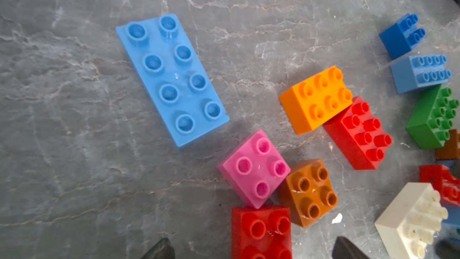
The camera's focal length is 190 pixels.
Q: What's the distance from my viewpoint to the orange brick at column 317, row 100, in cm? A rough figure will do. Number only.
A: 13
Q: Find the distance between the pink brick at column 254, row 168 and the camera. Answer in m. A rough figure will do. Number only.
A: 0.11
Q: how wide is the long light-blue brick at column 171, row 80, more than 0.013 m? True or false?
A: True
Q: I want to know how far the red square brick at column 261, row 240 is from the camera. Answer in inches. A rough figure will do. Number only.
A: 4
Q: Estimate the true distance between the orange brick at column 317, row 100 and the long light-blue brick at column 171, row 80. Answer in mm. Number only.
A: 95
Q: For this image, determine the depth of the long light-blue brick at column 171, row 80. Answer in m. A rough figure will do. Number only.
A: 0.10
